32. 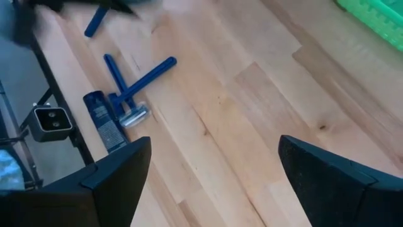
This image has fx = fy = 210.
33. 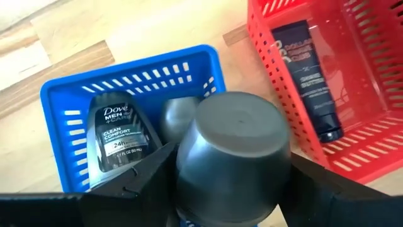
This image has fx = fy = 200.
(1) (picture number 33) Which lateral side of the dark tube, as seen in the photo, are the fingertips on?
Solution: Left.
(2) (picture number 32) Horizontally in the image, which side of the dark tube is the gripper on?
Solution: Right.
